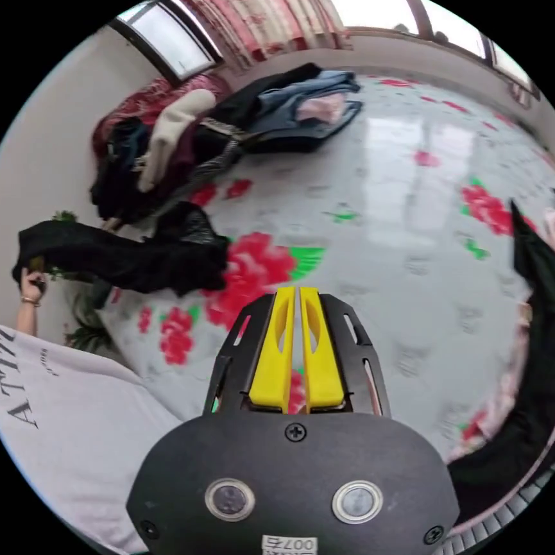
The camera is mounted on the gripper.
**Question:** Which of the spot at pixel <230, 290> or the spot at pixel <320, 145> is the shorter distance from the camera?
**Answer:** The spot at pixel <230, 290>

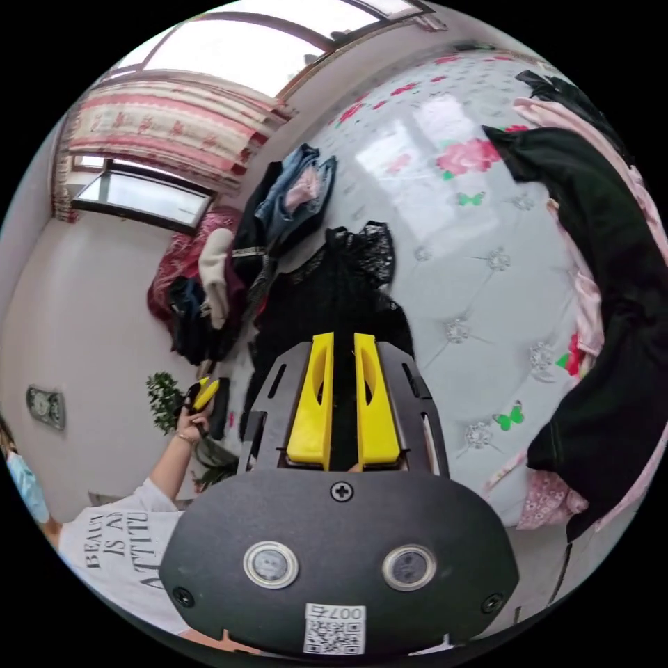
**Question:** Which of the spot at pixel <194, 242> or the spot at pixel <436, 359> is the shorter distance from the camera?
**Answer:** The spot at pixel <436, 359>

